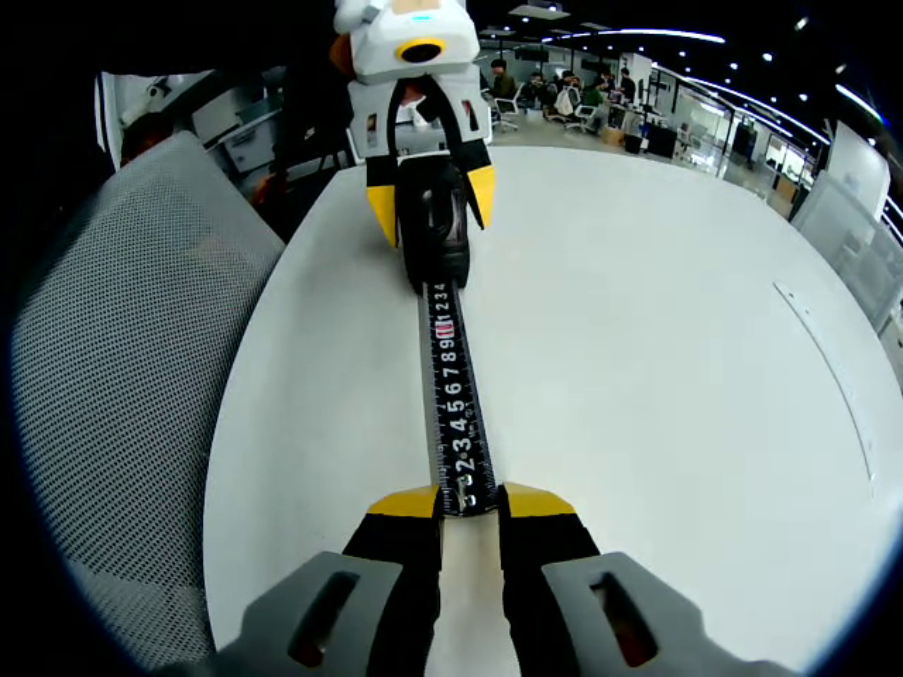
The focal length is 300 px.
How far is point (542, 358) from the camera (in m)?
0.172
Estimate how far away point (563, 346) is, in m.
0.176
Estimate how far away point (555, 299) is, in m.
0.202
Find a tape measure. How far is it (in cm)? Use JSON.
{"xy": [462, 447], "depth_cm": 12.5}
